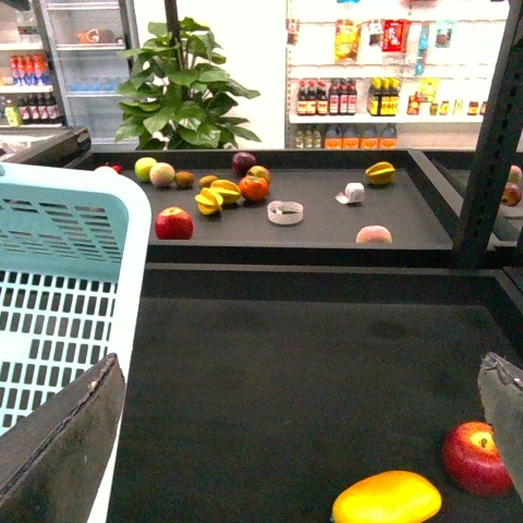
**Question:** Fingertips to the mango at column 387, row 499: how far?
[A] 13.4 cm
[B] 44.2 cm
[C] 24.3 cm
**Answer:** [B]

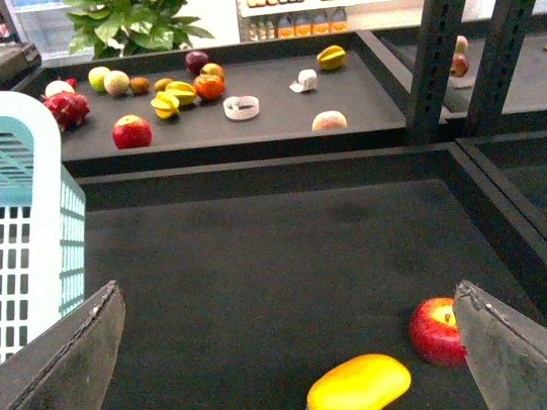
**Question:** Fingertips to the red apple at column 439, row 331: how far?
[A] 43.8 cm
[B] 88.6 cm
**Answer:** [A]

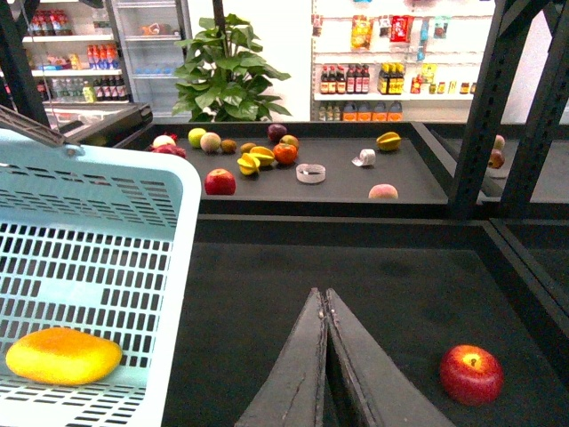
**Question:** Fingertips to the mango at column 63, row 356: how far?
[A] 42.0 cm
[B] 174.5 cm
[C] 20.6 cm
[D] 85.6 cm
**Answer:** [A]

